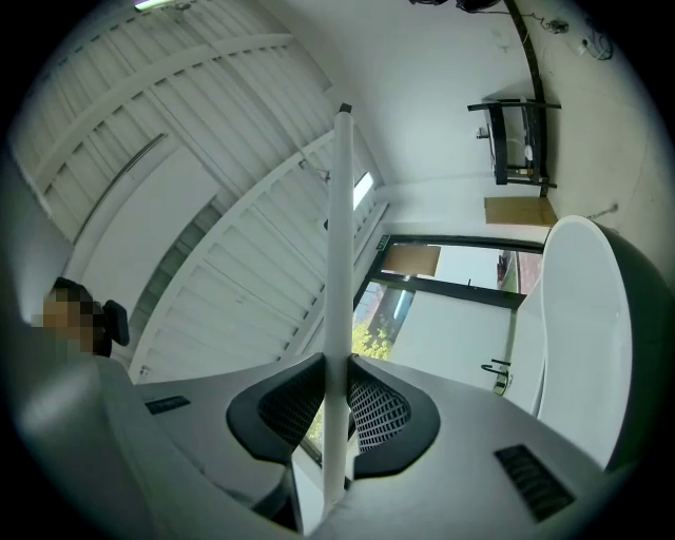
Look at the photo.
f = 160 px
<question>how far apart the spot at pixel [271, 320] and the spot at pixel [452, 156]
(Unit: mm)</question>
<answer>roughly 5378 mm</answer>
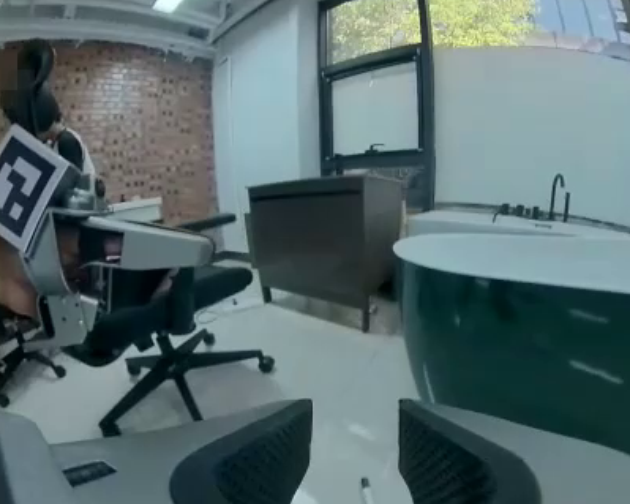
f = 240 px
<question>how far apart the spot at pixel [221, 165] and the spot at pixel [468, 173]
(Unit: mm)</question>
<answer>roughly 3865 mm</answer>
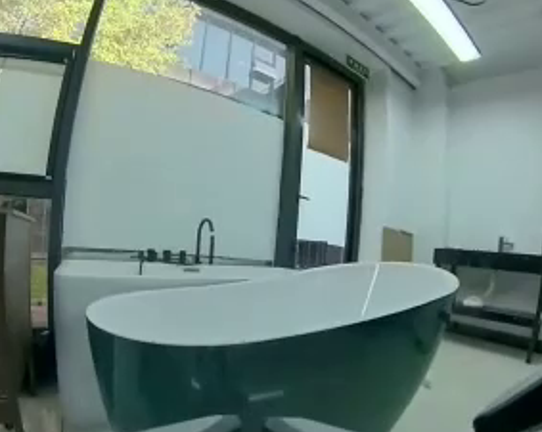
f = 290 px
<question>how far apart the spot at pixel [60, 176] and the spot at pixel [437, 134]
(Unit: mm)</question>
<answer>roughly 5283 mm</answer>
